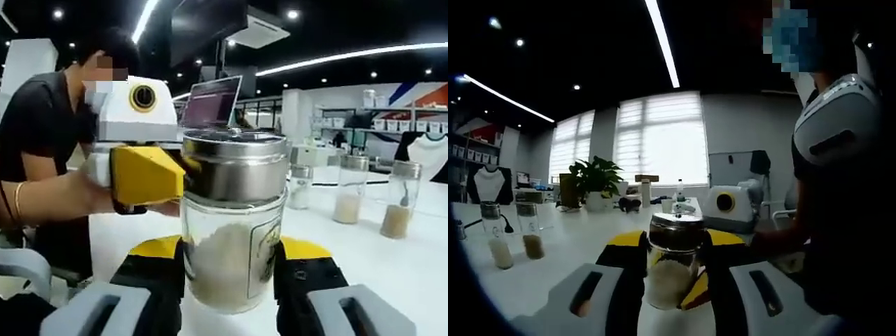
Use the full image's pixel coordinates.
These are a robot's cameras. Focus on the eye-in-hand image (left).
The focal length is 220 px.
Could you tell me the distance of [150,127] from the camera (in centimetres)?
18.1

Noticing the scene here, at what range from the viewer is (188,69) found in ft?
17.080

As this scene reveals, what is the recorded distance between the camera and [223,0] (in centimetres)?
62.5

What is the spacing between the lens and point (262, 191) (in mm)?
76

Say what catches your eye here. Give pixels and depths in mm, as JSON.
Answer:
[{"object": "laptop", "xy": [215, 103], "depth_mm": 832}]

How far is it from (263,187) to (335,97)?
6094 millimetres

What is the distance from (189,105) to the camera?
99.3 centimetres

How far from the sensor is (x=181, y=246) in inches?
3.95

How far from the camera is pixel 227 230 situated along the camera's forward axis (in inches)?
3.03

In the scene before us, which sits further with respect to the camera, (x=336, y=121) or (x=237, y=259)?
(x=336, y=121)

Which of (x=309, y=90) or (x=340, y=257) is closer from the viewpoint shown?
(x=340, y=257)

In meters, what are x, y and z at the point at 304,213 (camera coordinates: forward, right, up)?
(0.399, 0.157, -0.093)

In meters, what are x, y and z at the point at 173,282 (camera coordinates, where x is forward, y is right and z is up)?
(0.072, -0.019, -0.044)

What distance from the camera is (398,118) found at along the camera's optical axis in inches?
145.40

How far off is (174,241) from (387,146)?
526.9cm

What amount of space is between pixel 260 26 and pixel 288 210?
3123mm

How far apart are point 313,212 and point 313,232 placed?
9.9cm

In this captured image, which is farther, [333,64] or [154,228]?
[333,64]
